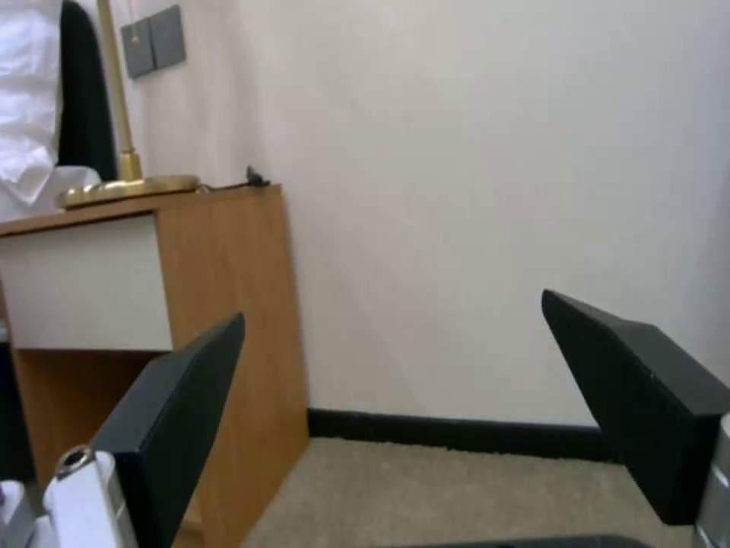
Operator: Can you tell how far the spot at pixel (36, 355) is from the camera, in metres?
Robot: 0.669 metres
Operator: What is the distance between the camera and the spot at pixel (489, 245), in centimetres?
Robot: 67.4 centimetres
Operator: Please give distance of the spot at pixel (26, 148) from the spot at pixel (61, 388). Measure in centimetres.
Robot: 38.5 centimetres
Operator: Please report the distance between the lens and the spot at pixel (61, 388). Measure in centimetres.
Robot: 70.8 centimetres
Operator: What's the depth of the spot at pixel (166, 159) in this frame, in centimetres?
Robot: 88.9 centimetres
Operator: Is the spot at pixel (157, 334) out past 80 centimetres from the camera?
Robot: no
